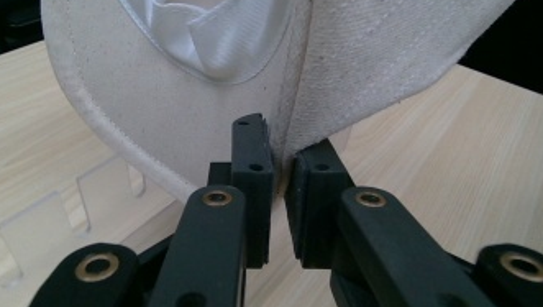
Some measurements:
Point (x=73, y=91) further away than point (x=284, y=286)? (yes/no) no
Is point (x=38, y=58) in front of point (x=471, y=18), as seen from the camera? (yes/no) no
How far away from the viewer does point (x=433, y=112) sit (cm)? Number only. 35.8
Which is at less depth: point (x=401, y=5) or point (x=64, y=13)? point (x=401, y=5)
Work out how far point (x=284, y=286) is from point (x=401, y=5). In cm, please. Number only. 17.7
